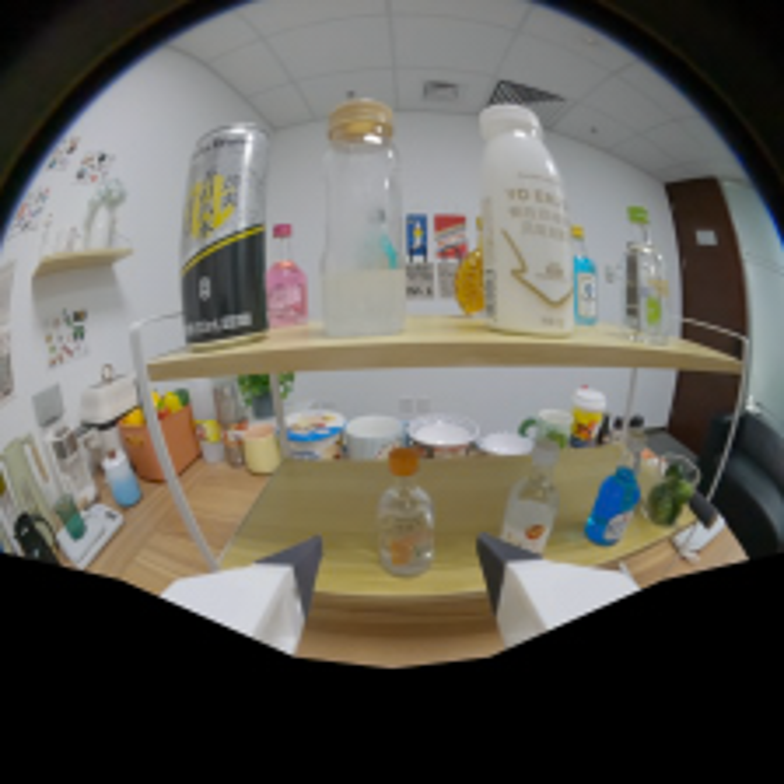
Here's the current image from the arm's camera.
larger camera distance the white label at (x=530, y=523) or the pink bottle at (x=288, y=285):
pink bottle
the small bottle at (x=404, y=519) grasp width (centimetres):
3.4
